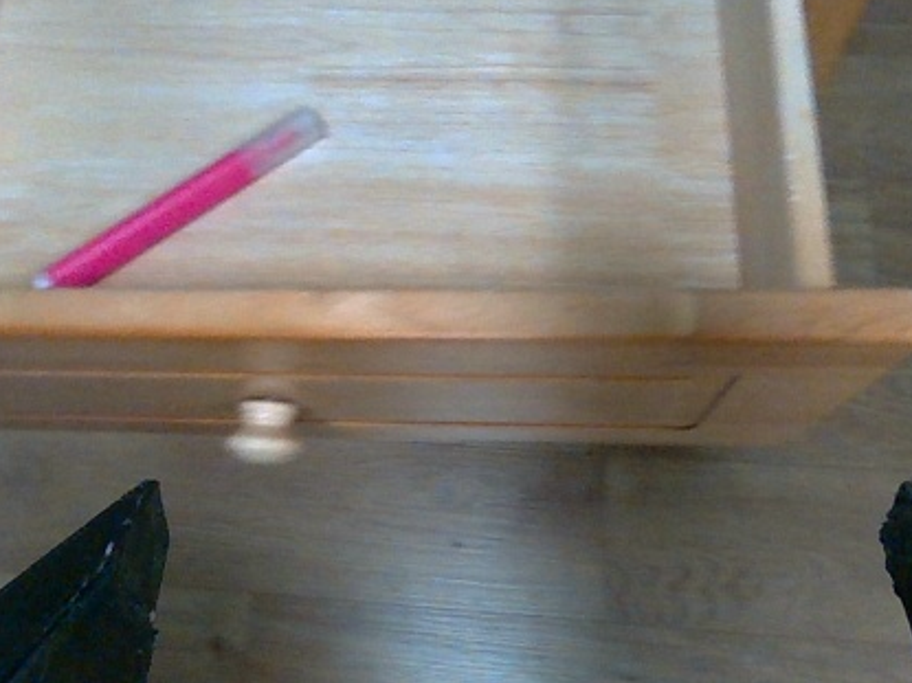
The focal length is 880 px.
Query: The distance from the gripper fingertips to the pink marker at [183, 200] is what (millimetres)? Just the number.
Result: 290
Query: Would the gripper have to move left or right to meet the open drawer at [394, 348]?
Result: left
Query: Along the direction of approach, how far does the open drawer at [394, 348] lie ahead of the tips (millimetres)? Just the number.
Result: 126
